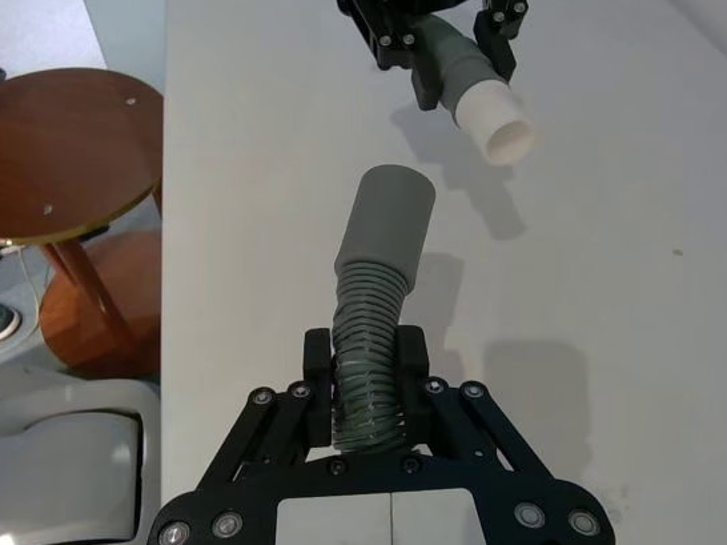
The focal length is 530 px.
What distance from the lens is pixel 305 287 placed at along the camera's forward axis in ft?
0.944

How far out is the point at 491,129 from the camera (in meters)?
0.200

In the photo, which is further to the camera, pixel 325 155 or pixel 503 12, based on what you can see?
pixel 325 155

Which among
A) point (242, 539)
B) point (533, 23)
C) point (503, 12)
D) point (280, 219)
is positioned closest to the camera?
point (242, 539)

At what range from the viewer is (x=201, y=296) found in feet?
0.939

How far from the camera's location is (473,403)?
0.146 metres

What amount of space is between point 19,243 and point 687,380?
2.007 feet

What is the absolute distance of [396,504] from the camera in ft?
0.358

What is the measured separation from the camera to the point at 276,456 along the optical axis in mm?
133

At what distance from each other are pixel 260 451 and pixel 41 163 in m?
0.611

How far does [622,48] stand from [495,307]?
27.5cm

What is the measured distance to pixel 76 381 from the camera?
0.592 metres

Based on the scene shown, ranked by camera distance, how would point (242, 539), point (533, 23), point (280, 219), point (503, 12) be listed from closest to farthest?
point (242, 539), point (503, 12), point (280, 219), point (533, 23)

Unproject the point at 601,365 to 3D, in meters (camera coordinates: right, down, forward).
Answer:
(0.121, 0.048, 0.270)

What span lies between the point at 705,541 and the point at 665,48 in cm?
37.0

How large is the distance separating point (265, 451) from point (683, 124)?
1.230 feet

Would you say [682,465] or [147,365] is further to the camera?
[147,365]

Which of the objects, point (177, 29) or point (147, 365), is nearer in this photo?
point (177, 29)

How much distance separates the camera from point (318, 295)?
28.4 cm

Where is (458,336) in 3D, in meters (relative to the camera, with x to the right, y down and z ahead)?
(0.051, 0.034, 0.281)

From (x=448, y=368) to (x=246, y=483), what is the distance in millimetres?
169

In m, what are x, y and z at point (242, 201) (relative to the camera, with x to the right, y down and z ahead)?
(-0.074, -0.043, 0.320)

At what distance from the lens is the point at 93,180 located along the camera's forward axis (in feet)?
1.910
